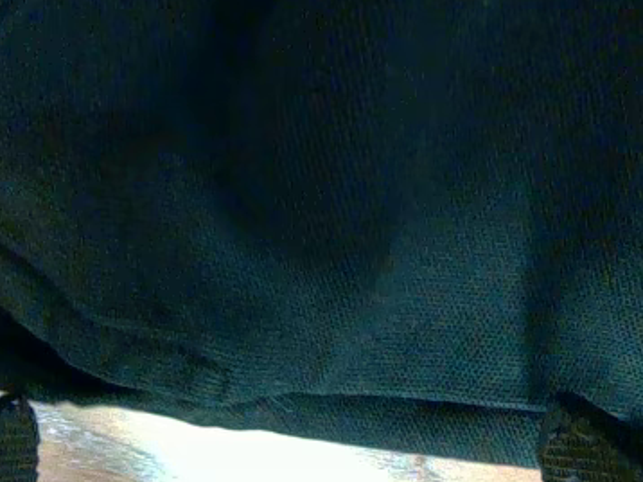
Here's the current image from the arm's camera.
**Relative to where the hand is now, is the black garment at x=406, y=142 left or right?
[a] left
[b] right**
b

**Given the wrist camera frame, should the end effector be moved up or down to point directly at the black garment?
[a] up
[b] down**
a

